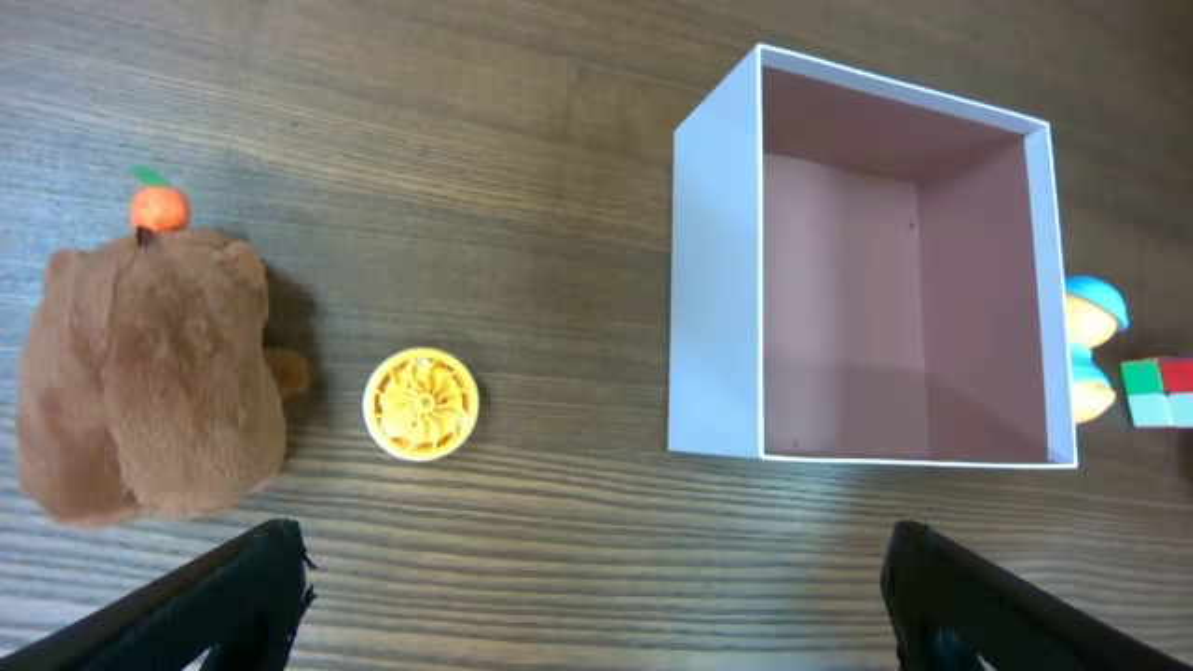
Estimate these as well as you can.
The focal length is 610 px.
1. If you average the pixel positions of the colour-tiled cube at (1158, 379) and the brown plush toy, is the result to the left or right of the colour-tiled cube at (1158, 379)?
left
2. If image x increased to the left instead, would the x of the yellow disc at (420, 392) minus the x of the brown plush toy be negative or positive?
negative
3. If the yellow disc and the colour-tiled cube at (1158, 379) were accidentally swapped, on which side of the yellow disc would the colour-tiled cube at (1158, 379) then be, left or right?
left
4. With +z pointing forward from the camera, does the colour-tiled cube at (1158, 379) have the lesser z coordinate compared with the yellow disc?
no
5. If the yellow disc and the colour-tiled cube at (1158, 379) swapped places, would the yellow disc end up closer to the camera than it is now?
no
